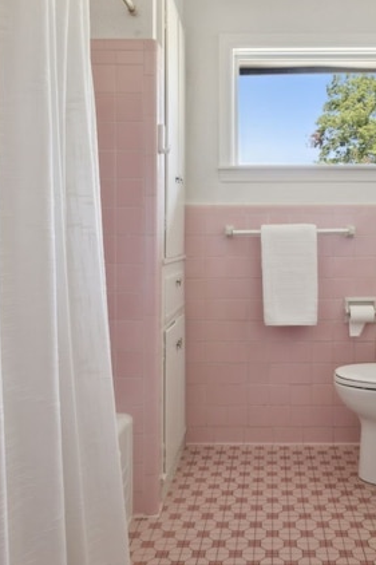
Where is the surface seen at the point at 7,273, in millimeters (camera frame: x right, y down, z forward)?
(-321, -20, 1156)

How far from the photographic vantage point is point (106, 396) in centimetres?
145

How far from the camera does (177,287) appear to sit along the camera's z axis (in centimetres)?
269

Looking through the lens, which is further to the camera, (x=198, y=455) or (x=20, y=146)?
(x=198, y=455)

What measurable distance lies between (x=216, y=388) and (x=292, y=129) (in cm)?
134

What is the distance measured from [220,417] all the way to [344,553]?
1.09 m

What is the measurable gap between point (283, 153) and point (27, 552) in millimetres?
2247

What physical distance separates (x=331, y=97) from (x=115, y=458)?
2.19 m

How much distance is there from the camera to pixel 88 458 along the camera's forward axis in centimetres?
142

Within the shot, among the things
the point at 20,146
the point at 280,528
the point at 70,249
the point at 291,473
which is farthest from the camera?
the point at 291,473

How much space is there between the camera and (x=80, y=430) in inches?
55.5

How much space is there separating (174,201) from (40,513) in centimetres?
163

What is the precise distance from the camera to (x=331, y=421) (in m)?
2.89

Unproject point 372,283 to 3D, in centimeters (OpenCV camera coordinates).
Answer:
(90, 0, 283)

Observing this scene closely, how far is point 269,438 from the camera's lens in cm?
294

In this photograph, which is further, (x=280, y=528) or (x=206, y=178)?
(x=206, y=178)

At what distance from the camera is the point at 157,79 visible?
2193mm

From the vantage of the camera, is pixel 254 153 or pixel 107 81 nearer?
pixel 107 81

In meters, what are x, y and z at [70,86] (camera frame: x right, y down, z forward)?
(-0.26, -0.45, 1.41)

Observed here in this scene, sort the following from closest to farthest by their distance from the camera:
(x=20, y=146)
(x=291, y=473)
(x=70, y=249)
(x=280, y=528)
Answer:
(x=20, y=146) < (x=70, y=249) < (x=280, y=528) < (x=291, y=473)

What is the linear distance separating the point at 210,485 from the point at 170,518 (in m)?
0.31

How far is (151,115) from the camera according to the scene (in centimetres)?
219

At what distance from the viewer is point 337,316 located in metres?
2.86
